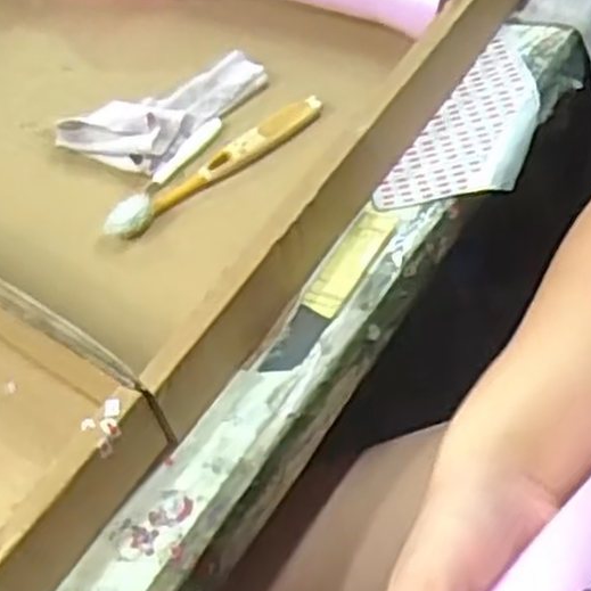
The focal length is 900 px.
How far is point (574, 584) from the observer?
31.1cm

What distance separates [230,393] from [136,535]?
78 millimetres

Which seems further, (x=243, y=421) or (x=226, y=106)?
(x=226, y=106)

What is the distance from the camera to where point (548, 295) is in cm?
39.2

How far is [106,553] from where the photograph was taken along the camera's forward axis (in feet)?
1.327

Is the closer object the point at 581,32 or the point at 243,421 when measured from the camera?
the point at 243,421

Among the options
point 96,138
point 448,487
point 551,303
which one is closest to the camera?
point 448,487

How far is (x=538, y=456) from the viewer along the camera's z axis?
36.3 cm

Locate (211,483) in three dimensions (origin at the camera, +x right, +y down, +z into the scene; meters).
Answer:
(-0.038, 0.085, 0.417)

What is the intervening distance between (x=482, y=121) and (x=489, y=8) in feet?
0.209

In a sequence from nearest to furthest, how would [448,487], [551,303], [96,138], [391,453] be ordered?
[448,487], [551,303], [96,138], [391,453]

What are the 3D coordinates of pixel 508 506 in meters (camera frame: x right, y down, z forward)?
(0.080, 0.078, 0.345)

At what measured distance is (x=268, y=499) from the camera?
437 millimetres

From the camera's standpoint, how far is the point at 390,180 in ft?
1.621

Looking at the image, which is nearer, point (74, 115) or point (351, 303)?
point (351, 303)

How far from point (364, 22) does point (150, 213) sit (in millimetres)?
180

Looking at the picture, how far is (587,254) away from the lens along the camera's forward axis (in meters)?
0.400

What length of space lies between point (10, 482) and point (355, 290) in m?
0.187

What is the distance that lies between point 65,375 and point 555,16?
0.359m

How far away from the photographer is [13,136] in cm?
53.6

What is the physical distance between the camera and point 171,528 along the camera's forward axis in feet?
1.337

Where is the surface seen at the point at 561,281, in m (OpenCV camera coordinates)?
(0.115, -0.006, 0.393)

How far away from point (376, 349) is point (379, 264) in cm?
4.3
